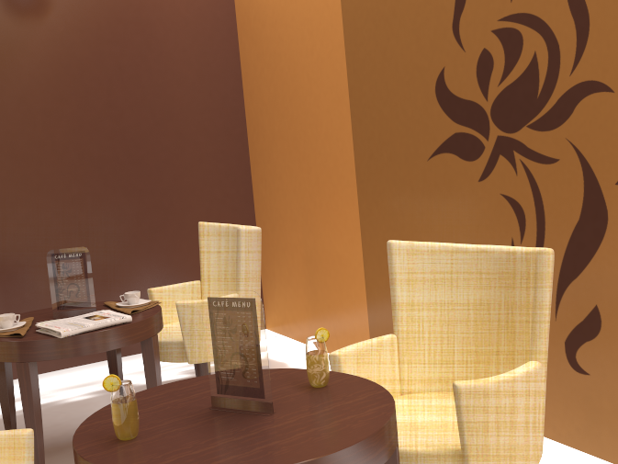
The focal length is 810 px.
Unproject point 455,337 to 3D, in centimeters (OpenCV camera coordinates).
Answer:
(53, 38, 296)

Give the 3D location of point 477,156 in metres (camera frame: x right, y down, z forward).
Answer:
(0.74, -0.33, 3.58)

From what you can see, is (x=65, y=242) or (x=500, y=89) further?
(x=65, y=242)

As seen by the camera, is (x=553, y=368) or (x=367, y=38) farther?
(x=367, y=38)

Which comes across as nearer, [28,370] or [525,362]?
[525,362]

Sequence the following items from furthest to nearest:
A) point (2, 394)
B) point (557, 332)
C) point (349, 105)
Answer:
point (349, 105)
point (2, 394)
point (557, 332)

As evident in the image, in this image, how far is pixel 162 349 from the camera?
424 cm

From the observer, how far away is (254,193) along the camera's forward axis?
19.3 feet

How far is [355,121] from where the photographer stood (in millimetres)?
4479

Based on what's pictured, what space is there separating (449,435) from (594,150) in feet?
3.93

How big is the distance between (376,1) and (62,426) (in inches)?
111

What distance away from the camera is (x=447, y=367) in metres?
2.97

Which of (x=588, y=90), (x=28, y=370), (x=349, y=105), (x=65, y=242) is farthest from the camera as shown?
(x=65, y=242)

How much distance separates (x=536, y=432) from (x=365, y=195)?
219 cm

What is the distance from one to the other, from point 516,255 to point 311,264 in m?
2.54

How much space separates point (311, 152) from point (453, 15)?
1601 mm

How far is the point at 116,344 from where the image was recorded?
3583 millimetres

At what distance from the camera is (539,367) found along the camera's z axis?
247 cm

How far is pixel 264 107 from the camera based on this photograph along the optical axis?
5.54m

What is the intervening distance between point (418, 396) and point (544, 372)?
56 cm

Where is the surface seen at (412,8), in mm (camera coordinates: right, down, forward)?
(494, -1063, 3869)

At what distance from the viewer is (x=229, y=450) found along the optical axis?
6.41ft

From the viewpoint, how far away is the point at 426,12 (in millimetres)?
3776
